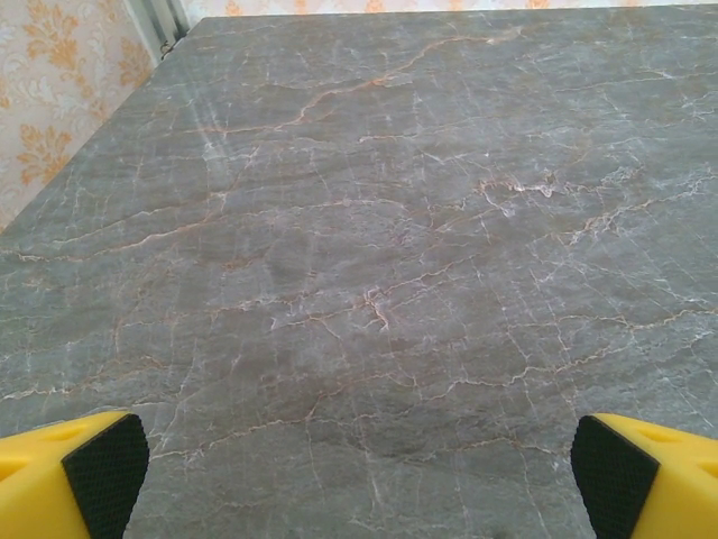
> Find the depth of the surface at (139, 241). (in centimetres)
23.6 cm.
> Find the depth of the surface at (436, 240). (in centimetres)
21.3 cm.
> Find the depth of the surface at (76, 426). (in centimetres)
8.3 cm.
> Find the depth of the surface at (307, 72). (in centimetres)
33.0 cm.
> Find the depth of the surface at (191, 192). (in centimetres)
25.7 cm.
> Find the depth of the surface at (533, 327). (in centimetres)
17.8 cm.
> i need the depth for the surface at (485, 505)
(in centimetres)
14.1 cm.
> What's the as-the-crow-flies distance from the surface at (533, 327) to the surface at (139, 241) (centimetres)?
20.0 cm.
